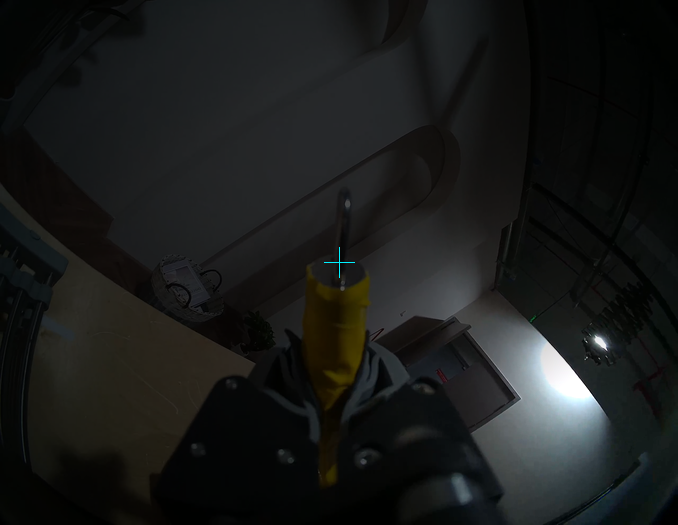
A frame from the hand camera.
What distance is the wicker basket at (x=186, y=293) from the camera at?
Looks like 1.14 m.
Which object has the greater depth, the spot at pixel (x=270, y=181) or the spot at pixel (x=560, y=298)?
The spot at pixel (x=560, y=298) is further away.
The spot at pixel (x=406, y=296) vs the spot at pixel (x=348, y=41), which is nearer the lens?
The spot at pixel (x=348, y=41).
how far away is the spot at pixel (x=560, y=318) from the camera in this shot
Its depth is about 4.24 m.
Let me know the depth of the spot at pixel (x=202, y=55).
It's about 1.07 m away.
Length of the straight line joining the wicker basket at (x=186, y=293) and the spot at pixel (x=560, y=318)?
Approximately 5.94 m.
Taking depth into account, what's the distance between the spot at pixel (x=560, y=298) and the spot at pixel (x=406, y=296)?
Close to 3.71 m.
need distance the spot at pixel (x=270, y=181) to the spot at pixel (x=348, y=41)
Roughly 0.89 m.
